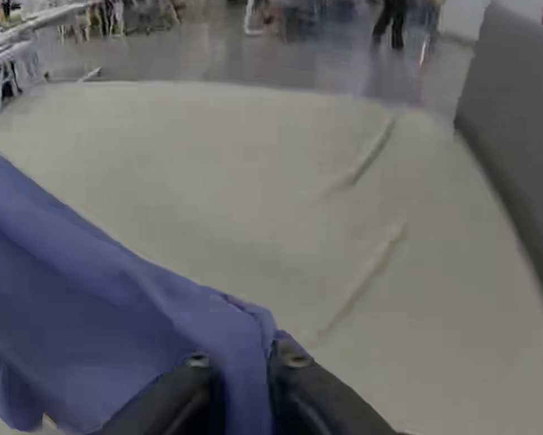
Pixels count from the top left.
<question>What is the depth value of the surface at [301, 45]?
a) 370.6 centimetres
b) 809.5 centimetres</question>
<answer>a) 370.6 centimetres</answer>
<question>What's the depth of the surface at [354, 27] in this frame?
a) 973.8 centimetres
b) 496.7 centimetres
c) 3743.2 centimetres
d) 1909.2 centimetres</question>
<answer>b) 496.7 centimetres</answer>
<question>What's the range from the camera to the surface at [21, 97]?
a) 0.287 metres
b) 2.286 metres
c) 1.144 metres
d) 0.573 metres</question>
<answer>c) 1.144 metres</answer>
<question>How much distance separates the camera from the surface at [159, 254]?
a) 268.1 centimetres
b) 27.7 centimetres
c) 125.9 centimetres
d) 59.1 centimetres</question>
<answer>d) 59.1 centimetres</answer>
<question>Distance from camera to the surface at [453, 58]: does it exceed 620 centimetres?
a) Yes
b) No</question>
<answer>b) No</answer>
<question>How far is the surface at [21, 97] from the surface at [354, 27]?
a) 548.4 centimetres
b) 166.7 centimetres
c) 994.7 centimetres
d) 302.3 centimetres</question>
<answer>a) 548.4 centimetres</answer>
